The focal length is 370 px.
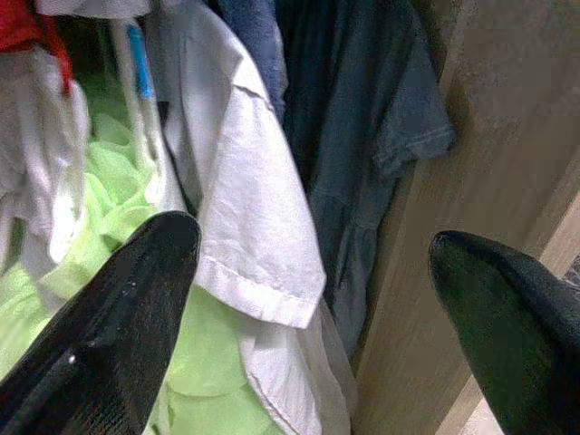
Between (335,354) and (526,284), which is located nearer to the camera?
(526,284)

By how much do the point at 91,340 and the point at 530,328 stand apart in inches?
2.84

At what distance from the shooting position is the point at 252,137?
0.257 metres

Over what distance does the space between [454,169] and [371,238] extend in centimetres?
17.3

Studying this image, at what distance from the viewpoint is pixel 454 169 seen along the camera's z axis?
0.352m

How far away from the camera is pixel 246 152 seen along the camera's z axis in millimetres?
258

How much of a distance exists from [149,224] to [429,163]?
1.164 ft

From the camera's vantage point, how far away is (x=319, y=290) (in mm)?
323

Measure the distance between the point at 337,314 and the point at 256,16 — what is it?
431 mm

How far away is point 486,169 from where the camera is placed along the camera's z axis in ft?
1.031

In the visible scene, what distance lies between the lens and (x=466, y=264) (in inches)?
3.31

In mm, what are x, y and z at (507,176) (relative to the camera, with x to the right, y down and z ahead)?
(171, -33, 293)

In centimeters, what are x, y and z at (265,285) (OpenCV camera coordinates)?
(-1.9, 5.0, 27.7)

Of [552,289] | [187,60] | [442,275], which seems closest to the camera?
[552,289]

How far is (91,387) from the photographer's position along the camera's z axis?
56 mm

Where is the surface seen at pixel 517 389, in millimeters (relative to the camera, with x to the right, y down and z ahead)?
(42, 32, 68)

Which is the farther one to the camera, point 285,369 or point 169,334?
point 285,369

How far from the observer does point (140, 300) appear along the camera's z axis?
6.5 centimetres

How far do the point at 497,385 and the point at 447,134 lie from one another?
0.300 meters

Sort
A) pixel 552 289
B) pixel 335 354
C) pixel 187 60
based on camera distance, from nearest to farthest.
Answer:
pixel 552 289 → pixel 187 60 → pixel 335 354

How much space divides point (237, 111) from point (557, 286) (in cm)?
22.4

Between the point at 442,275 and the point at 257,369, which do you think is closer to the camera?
the point at 442,275

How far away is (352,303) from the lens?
0.550 m
